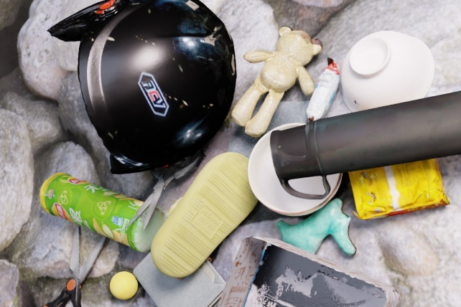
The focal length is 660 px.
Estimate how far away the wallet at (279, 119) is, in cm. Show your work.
Edges: (228, 145), (306, 109)
True span across the line of sight ≈ 11.7 cm
Span in pixels = sqrt((306 - 228)^2 + (145 - 109)^2) = 86 px
Depth = focal length * true span / span in pixels = 660 * 11.7 / 86 = 89.8 cm
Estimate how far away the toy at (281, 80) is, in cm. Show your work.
Edges: (230, 118), (321, 43)
True span across the line of sight ≈ 15.7 cm
Span in pixels = sqrt((321 - 230)^2 + (118 - 43)^2) = 118 px
Depth = focal length * true span / span in pixels = 660 * 15.7 / 118 = 87.8 cm
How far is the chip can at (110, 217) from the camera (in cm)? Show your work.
Edges: (41, 184), (156, 233)
True span across the line of sight ≈ 18.8 cm
Span in pixels = sqrt((156 - 41)^2 + (233 - 184)^2) = 125 px
Depth = focal length * true span / span in pixels = 660 * 18.8 / 125 = 99.3 cm
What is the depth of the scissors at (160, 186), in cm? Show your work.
Edges: (188, 157), (127, 228)
True span across the line of sight ≈ 13.3 cm
Span in pixels = sqrt((188 - 127)^2 + (228 - 157)^2) = 94 px
Depth = focal length * true span / span in pixels = 660 * 13.3 / 94 = 93.4 cm
